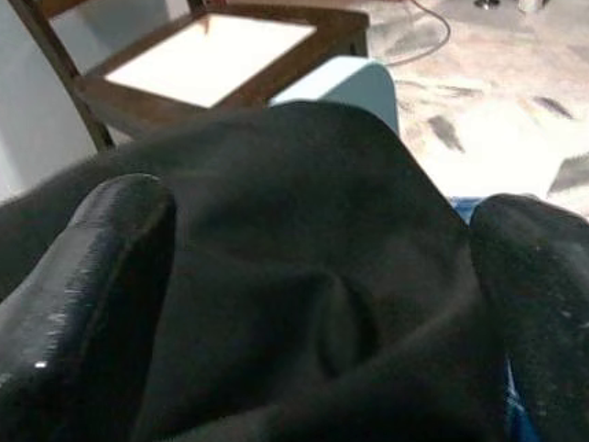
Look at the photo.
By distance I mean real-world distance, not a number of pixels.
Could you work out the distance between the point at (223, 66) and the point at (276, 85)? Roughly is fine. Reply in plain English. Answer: Looks like 13 cm.
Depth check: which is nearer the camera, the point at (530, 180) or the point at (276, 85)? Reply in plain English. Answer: It looks like the point at (276, 85) is nearer.
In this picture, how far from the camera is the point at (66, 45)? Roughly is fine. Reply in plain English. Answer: About 100 cm.
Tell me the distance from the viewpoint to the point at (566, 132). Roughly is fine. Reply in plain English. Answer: Looks like 122 cm.
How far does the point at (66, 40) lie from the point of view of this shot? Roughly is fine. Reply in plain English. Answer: The depth is 99 cm.
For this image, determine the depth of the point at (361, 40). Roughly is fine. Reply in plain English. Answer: 91 cm, roughly.
